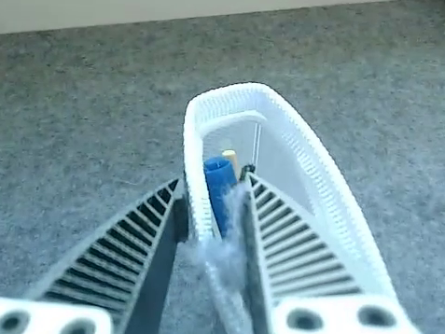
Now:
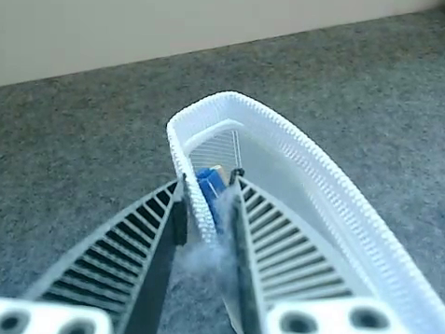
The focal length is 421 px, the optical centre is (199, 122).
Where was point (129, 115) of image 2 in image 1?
[123, 77]
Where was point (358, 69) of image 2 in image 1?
[356, 52]
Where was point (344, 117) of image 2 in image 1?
[337, 99]
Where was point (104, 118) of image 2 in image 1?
[98, 78]
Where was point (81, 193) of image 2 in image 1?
[70, 153]
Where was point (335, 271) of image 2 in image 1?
on the gripper
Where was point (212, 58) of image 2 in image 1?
[211, 26]
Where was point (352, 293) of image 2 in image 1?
on the gripper
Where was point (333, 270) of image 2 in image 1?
on the gripper
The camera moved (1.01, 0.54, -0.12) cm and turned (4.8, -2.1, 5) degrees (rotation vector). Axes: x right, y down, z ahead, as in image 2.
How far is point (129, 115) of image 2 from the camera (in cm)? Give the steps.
In image 1: (123, 77)
Lens distortion: small
With the camera's turn undone = (123, 77) rotated by (-4.8, 2.1, -5) degrees = (137, 119)
Shift in x = 137 - 129 = 8 px, too small to triangulate
Estimated depth: about 49.8 cm
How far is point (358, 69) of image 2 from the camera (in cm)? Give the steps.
In image 1: (356, 52)
Lens distortion: small
With the camera's turn undone = (356, 52) rotated by (-4.8, 2.1, -5) degrees = (367, 73)
Shift in x = 367 - 358 = 9 px, too small to triangulate
Estimated depth: about 54.8 cm
